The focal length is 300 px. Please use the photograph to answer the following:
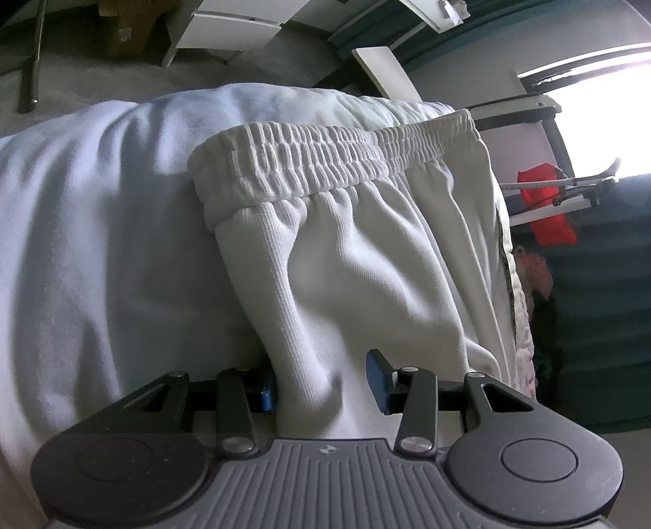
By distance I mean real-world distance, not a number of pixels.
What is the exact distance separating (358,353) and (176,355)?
0.325 ft

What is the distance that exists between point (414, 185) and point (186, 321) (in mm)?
239

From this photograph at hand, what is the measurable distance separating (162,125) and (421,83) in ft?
6.016

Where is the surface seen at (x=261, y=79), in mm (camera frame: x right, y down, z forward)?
(-299, -906, 1076)

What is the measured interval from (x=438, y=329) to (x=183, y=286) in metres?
0.163

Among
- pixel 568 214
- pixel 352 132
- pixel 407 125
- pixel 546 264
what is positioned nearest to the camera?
pixel 352 132

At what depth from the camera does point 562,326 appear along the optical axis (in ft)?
4.543

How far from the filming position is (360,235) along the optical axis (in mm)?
182

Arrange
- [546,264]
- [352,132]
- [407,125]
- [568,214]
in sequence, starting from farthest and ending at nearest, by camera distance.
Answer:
[546,264], [568,214], [407,125], [352,132]

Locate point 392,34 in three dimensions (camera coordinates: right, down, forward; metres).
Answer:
(0.354, -1.428, 1.248)

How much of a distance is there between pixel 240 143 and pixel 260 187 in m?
0.025

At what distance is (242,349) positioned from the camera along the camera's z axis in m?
0.140

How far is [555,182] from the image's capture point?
2.941ft

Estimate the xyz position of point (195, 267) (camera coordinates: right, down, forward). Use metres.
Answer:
(-0.062, -0.009, 0.132)

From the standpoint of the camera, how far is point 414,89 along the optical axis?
1.054 m

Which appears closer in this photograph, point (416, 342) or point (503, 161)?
point (416, 342)

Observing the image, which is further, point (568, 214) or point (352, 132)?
point (568, 214)

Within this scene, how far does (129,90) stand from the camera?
2.261ft

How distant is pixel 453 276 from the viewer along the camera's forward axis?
31.0cm

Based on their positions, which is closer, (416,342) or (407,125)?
(416,342)

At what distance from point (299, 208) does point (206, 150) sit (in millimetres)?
55

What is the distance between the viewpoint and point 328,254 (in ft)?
0.518

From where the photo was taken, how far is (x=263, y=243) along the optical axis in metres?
0.125
